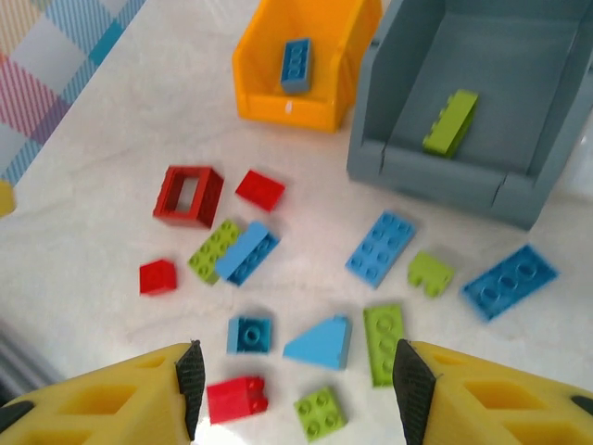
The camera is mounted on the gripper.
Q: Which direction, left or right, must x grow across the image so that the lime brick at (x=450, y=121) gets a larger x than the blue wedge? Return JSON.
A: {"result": "right"}
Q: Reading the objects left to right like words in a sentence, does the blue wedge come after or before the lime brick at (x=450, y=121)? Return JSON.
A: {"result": "before"}
